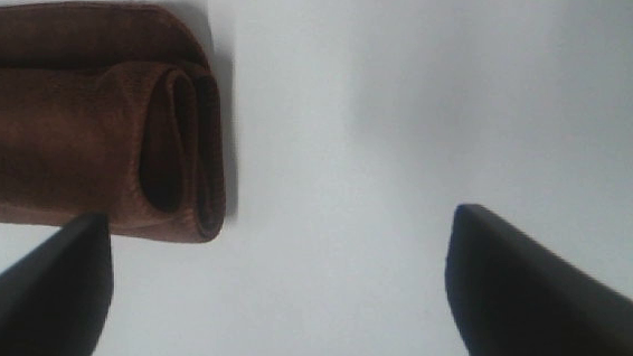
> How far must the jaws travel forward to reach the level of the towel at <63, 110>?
around 106 mm
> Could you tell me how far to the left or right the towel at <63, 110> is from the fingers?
left by 81 mm
